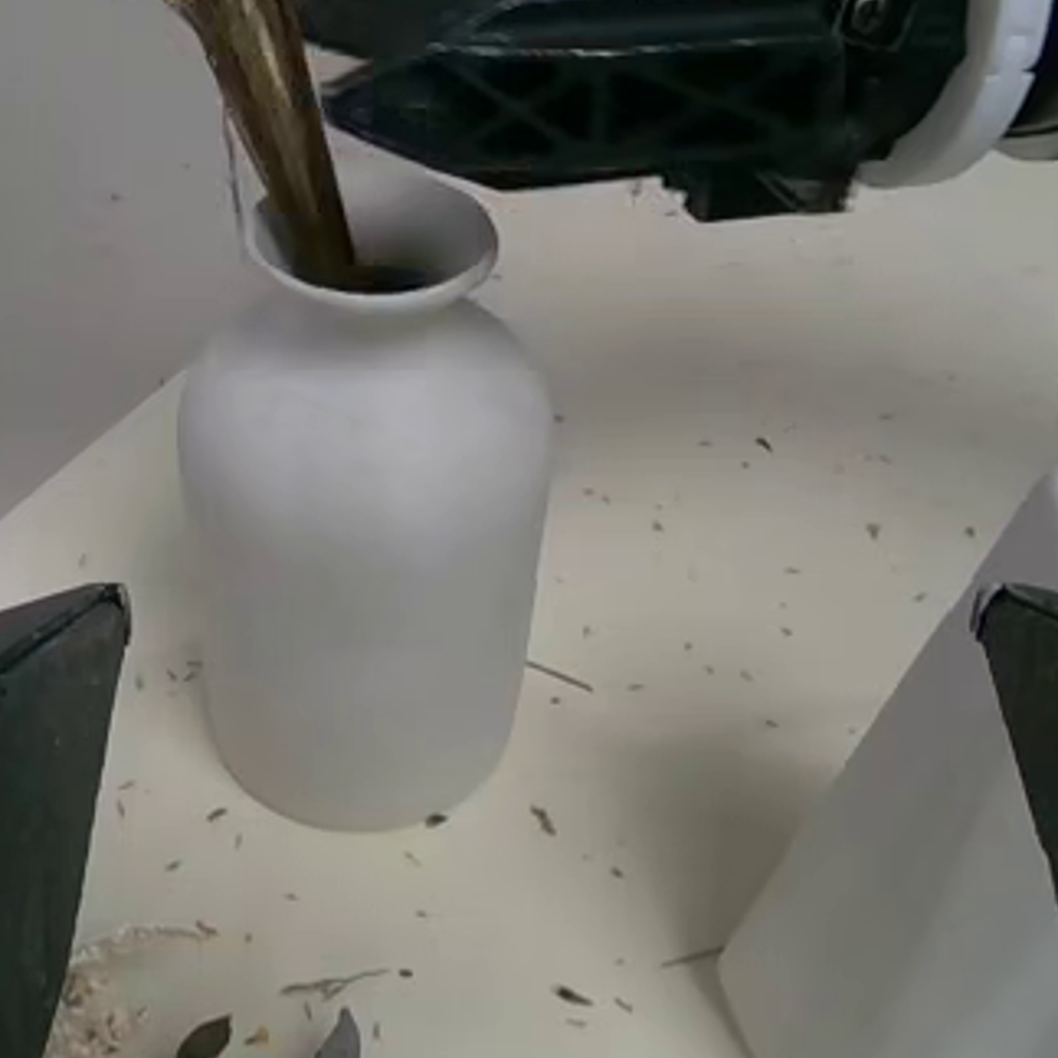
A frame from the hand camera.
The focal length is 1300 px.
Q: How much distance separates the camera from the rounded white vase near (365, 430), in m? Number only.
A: 0.226
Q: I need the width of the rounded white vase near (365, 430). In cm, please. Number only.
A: 6.9
